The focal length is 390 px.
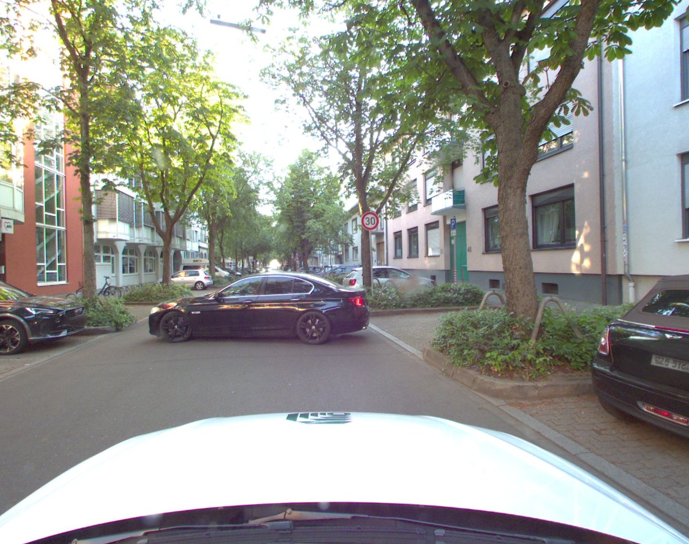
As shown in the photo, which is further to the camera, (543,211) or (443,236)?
(443,236)

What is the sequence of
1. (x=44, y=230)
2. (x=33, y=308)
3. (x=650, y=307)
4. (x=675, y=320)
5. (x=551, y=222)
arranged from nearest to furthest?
(x=675, y=320), (x=650, y=307), (x=33, y=308), (x=551, y=222), (x=44, y=230)

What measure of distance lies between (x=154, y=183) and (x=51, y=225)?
827cm

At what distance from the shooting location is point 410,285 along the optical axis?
14268 mm

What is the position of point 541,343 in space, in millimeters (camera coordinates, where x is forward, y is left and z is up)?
(5382, -2535, -912)

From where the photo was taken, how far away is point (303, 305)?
7.76 m

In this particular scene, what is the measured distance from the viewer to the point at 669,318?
3.39m

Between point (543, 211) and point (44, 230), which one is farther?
point (44, 230)

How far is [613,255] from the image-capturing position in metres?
11.1

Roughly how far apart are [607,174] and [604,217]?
3.75 ft

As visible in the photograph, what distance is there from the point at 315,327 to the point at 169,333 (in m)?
3.24

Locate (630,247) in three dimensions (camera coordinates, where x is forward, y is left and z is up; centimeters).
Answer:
(1059, -719, 61)

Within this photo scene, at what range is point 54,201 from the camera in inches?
818

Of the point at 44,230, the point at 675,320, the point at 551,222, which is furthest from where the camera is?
the point at 44,230

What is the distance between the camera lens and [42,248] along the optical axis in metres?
19.2

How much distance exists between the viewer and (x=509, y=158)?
540 cm

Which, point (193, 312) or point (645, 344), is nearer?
point (645, 344)

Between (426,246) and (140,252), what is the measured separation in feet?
73.1

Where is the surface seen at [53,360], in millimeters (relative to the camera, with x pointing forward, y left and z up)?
(6661, 5235, -1563)

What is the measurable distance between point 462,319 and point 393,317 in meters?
5.51

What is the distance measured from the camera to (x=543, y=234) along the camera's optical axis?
47.7 feet

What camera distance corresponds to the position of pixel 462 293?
1309 centimetres

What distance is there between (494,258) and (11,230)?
18.6 meters
